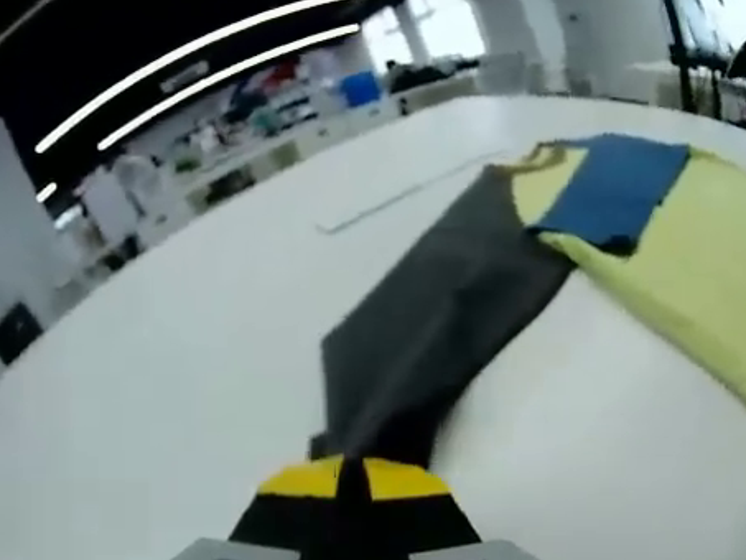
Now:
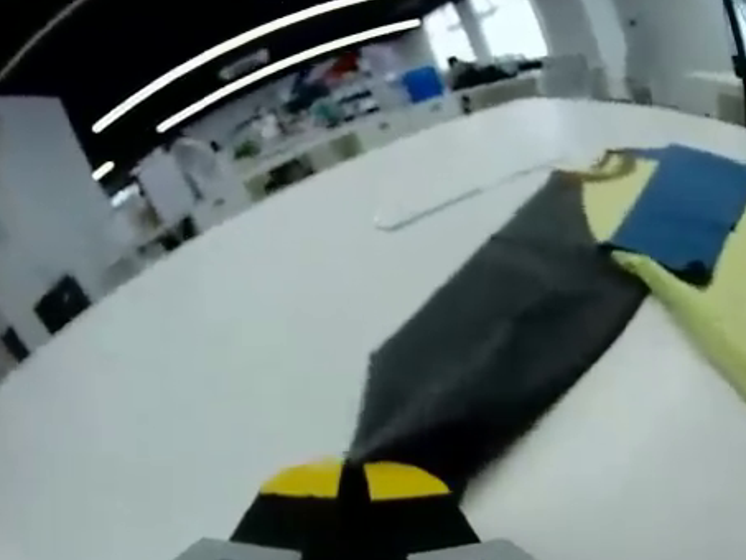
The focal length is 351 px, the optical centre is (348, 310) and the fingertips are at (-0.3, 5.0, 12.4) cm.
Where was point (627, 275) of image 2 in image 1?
[554, 253]
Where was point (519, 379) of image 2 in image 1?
[458, 352]
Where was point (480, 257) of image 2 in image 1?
[417, 249]
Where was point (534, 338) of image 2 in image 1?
[473, 317]
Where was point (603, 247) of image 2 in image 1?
[531, 230]
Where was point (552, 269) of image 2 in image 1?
[486, 253]
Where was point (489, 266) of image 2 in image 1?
[427, 255]
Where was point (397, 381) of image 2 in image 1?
[353, 367]
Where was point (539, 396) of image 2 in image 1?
[477, 365]
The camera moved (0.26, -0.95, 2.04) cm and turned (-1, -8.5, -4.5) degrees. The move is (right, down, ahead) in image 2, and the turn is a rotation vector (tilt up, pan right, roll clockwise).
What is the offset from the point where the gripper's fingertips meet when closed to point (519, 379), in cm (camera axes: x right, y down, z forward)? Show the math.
Match in image 1: (458, 352)
Lens distortion: too large to triangulate
Depth ≈ 14.9 cm
Right of the camera ≈ 8.0 cm
Down from the camera ≈ 3.2 cm
From the fingertips = (right, down, depth) − fingertips = (8.0, 3.2, 14.9) − (-0.3, 5.0, 12.4) = (8.3, -1.8, 2.5) cm
Would the fingertips close on that exact spot? no
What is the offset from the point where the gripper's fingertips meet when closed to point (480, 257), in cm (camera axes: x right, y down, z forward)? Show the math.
Match in image 1: (417, 249)
Lens distortion: small
With the camera's turn undone = (417, 249) rotated by (1, 8.5, 4.5) degrees = (479, 248)
Shift in y = 248 − 257 = -9 px, too small to triangulate
Depth ≈ 25.1 cm
Right of the camera ≈ 10.0 cm
Down from the camera ≈ -4.0 cm
From the fingertips = (right, down, depth) − fingertips = (10.0, -4.0, 25.1) − (-0.3, 5.0, 12.4) = (10.3, -9.0, 12.7) cm
Would the fingertips close on that exact spot? no
